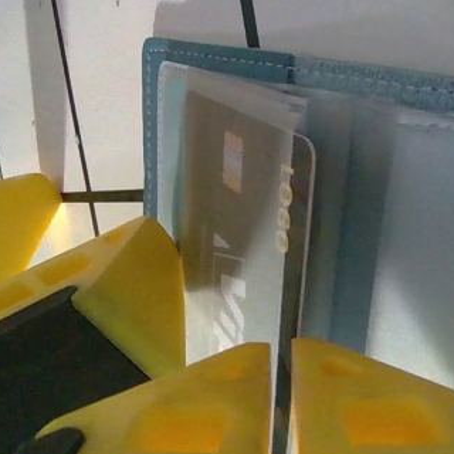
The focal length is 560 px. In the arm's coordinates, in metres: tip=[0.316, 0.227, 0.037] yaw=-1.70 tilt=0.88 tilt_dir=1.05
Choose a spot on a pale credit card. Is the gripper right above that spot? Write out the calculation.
Pale credit card: pixel (240, 200)
Spot straight below the gripper: (373, 325)
Gap right in the image: about -0.026 m
Gap up in the image: about 0.023 m
Image right, in the arm's axes = (cos(yaw), sin(yaw)) = (cos(-1.70), sin(-1.70)) = (-0.129, -0.992)
Image up, in the arm's axes = (-sin(yaw), cos(yaw)) = (0.992, -0.129)
Move = gap right * image right + gap up * image up = -0.026 * (-0.129, -0.992) + 0.023 * (0.992, -0.129) = (0.026, 0.023) m
Target = tip + move = (0.316, 0.227) + (0.026, 0.023) = (0.342, 0.250) m
Distance to move = sqrt(0.026^2 + 0.023^2) = 0.035 m
Lined up (within 0.02 m)? 0.035 >= 0.02, so no
